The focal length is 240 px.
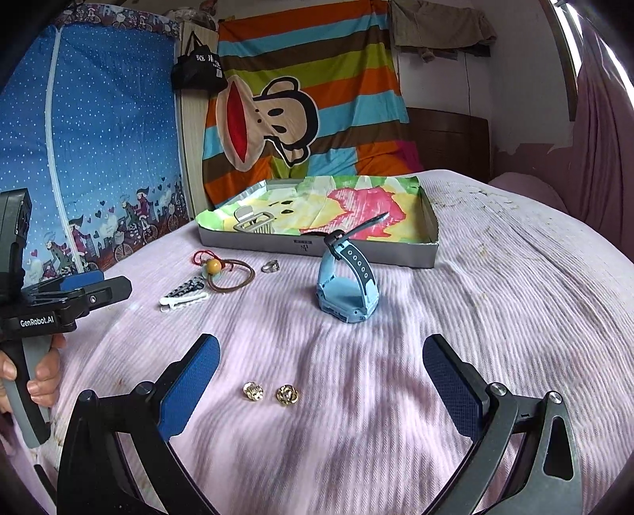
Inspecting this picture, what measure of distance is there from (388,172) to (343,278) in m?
1.096

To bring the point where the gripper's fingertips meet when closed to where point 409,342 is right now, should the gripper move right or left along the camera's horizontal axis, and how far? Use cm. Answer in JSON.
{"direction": "right", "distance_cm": 6.5}

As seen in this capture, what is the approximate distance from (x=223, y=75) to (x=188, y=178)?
2.184ft

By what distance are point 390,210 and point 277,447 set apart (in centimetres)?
38.6

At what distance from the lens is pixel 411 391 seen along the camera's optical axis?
134 mm

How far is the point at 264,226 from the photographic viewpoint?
1.106 feet

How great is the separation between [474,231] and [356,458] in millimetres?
321

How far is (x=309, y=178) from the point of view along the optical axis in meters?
0.495

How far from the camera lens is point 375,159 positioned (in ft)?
3.972

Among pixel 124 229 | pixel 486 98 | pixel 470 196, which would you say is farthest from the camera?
pixel 486 98

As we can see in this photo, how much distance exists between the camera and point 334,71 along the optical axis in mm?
1216

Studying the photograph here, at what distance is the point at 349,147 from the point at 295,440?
1.411m

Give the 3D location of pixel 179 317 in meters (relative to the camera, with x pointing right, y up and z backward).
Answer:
(-0.136, -0.049, -0.207)

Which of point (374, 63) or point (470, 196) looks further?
point (374, 63)

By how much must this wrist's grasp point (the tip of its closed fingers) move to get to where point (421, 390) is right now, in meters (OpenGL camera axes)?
(0.065, -0.043, -0.004)

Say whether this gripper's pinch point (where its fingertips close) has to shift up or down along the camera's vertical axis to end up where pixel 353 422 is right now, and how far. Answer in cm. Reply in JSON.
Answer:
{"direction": "down", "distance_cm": 6.1}

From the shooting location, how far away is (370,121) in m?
1.253

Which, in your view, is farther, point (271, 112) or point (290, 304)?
point (271, 112)

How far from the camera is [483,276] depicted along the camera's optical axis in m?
0.207

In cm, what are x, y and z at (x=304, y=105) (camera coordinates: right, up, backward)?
(-9.4, 104.0, -131.2)

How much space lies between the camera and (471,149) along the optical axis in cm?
128.9

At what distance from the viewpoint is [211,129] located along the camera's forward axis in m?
1.230

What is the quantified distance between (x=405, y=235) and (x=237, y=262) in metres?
0.231

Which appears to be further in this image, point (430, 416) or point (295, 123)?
point (295, 123)

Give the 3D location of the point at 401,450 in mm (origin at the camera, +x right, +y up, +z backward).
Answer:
(47, -104, -104)

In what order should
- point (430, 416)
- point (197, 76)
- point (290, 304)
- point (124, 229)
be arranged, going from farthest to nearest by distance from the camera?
point (197, 76), point (124, 229), point (290, 304), point (430, 416)

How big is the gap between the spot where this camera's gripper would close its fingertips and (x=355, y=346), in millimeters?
59
